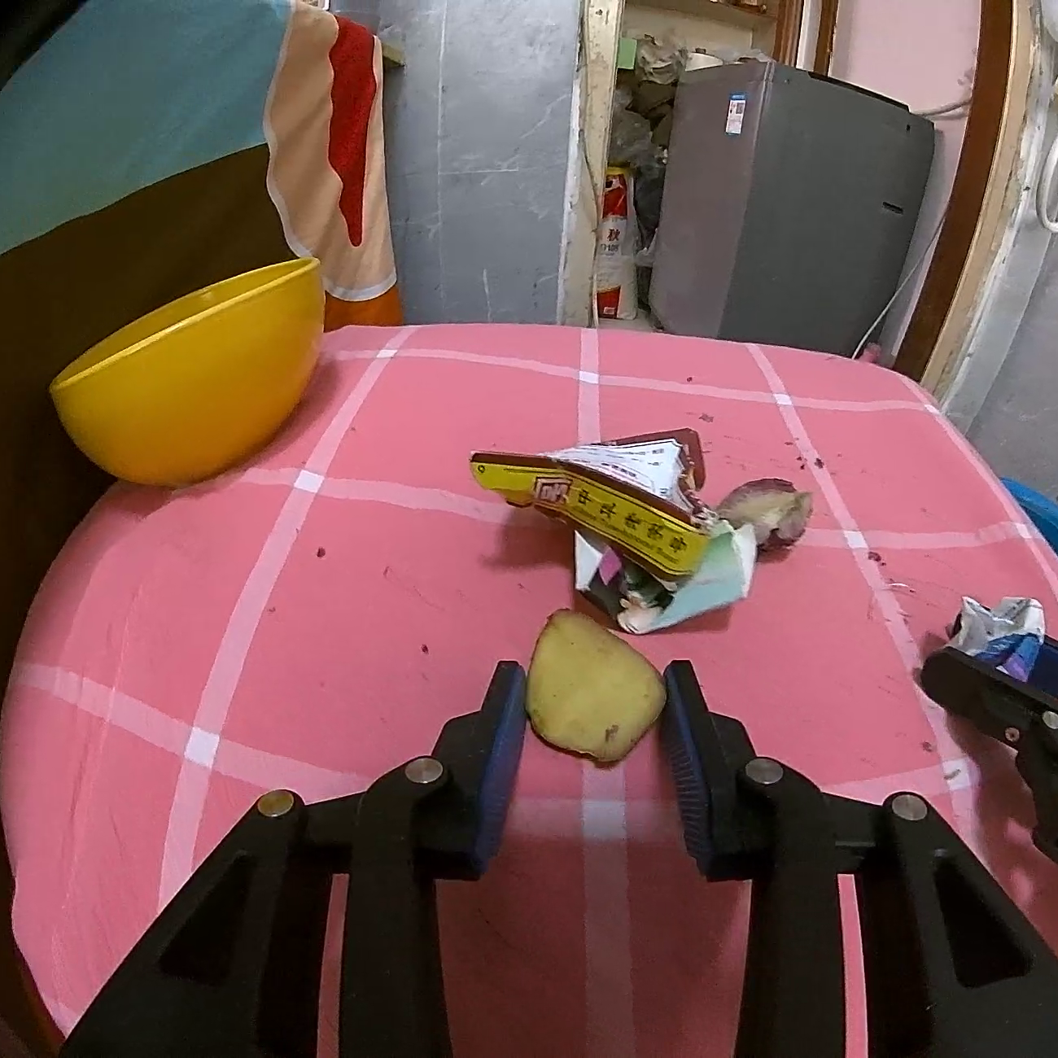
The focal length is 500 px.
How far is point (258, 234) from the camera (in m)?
0.230
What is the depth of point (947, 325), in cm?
68.3
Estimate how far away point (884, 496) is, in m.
0.199
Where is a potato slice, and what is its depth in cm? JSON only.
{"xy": [596, 696], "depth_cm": 11.3}
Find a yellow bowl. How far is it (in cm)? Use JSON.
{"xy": [190, 387], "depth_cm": 12.2}
